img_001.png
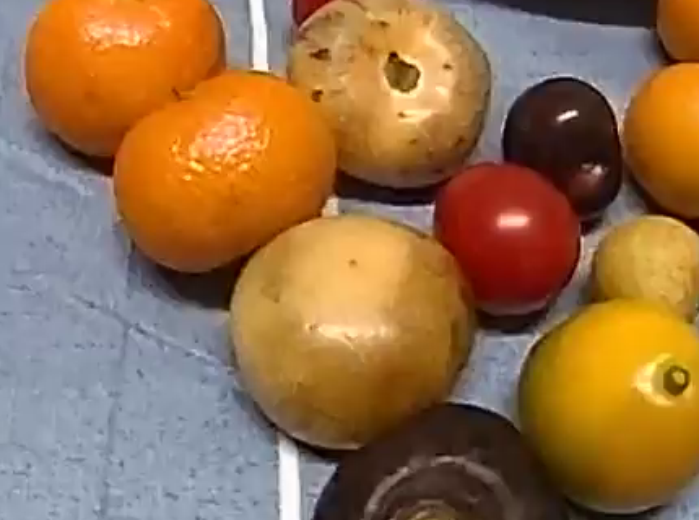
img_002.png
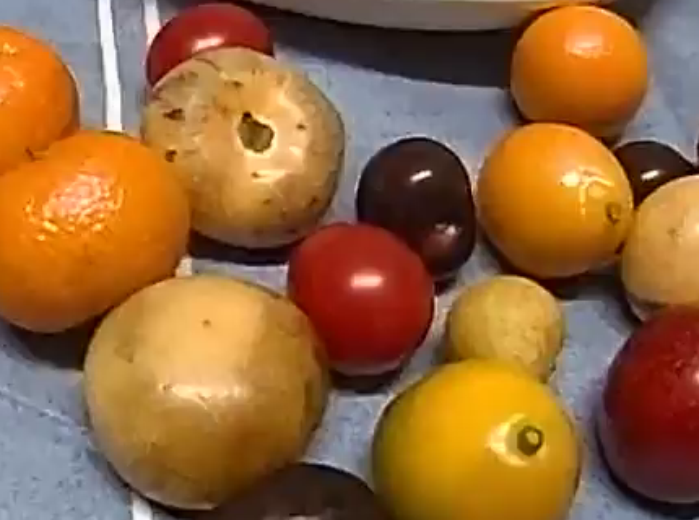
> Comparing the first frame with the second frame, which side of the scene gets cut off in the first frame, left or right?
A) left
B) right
B) right
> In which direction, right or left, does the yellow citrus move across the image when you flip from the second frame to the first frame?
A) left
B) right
B) right
